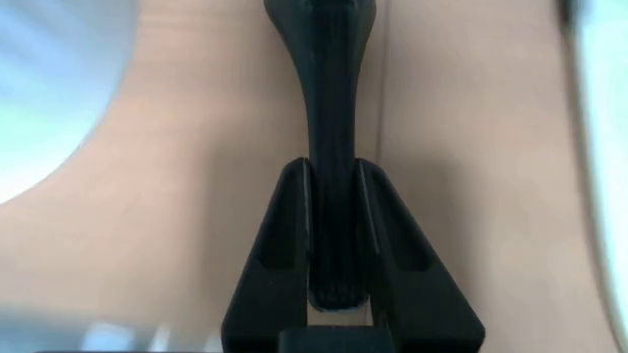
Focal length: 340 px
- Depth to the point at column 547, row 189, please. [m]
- 0.148 m
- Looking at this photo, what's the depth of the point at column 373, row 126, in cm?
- 15.7 cm
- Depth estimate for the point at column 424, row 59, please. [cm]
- 16.4 cm
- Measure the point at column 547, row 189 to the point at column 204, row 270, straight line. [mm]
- 157 mm
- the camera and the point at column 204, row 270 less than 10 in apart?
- Yes
